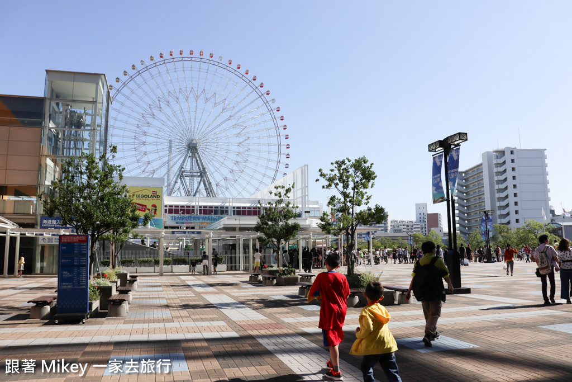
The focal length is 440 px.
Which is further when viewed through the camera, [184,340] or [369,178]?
[369,178]

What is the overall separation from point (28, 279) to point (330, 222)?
2010 cm

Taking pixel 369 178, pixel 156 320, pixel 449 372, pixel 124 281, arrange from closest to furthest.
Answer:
pixel 449 372 → pixel 156 320 → pixel 369 178 → pixel 124 281

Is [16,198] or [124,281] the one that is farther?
[16,198]

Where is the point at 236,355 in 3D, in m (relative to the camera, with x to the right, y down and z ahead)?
(-0.76, 2.50, 6.73)

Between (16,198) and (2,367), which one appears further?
(16,198)

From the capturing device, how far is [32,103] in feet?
110

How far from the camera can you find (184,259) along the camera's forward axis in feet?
113

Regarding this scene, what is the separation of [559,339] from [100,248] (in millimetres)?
32455

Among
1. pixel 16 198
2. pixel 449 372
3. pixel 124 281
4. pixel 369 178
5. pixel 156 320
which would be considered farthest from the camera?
pixel 16 198

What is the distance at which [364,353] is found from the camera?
4.49 m

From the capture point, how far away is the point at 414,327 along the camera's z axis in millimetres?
8992

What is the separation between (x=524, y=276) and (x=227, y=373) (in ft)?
71.9

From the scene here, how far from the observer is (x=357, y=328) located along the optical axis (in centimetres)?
477

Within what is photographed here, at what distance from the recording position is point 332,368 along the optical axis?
5449 mm

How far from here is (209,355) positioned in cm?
673

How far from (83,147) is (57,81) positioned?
5.33 meters

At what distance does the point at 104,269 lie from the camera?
27859mm

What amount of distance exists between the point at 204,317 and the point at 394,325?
4.49m

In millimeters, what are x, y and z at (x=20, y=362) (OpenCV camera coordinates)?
(-3769, 2426, 6277)

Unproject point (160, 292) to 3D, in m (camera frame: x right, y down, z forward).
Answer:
(-4.88, 3.94, 17.14)

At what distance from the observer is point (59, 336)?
823cm

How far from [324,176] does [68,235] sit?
29.9 feet
